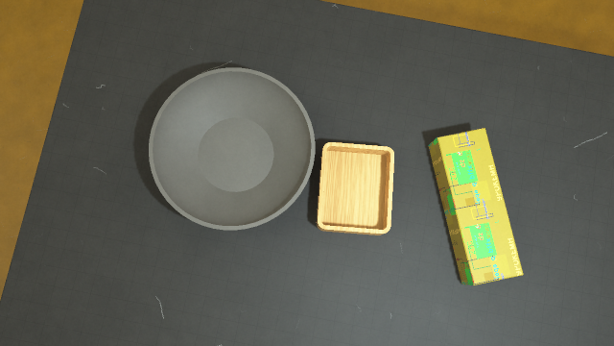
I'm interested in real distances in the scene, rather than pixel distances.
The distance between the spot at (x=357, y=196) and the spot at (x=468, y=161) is 10.3 centimeters.
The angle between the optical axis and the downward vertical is 10 deg.
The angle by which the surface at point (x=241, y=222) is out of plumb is 35 deg.
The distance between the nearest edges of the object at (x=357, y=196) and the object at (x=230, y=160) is 1.1 centimeters.
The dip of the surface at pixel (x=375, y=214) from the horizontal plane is 0 deg.
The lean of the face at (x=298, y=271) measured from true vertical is 90 deg.
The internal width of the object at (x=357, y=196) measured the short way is 5.8 centimeters.
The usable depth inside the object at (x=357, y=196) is 2.1 centimeters.
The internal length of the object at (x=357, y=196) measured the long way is 7.1 centimeters.
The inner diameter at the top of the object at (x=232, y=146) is 13.8 centimeters.
